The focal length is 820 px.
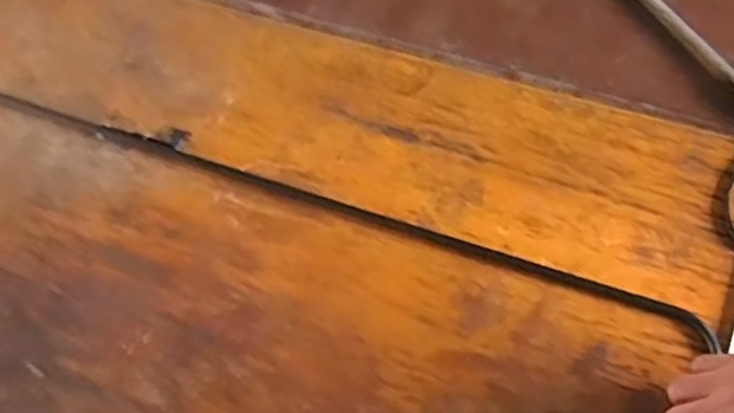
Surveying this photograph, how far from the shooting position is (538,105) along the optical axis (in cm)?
80.7

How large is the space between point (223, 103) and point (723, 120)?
20.11 inches

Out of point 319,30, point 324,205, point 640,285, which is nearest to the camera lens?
point 640,285

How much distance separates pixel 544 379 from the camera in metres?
0.696

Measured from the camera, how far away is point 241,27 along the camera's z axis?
3.105ft

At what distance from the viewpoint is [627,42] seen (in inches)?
31.80

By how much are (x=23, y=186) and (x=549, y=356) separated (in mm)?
555

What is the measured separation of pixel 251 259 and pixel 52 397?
0.665 ft

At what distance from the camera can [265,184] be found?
33.81 inches

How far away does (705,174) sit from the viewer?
724 millimetres

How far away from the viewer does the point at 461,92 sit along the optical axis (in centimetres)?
84.5

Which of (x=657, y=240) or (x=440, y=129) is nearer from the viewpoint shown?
(x=657, y=240)

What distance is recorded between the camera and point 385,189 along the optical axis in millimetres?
821

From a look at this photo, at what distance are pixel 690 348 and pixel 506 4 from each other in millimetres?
409

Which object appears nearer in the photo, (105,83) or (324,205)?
(324,205)

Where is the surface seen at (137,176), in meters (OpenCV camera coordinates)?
(-0.214, -0.028, 0.903)

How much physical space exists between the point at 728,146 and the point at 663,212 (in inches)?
3.73

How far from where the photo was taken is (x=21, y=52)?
1016 mm

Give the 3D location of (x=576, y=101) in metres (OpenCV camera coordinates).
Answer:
(0.210, -0.107, 0.800)

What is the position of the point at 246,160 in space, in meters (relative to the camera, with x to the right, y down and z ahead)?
(-0.110, -0.045, 0.878)

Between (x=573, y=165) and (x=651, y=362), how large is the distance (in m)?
0.208

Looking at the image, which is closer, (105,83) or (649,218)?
(649,218)

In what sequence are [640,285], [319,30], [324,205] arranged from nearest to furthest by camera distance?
[640,285] < [324,205] < [319,30]
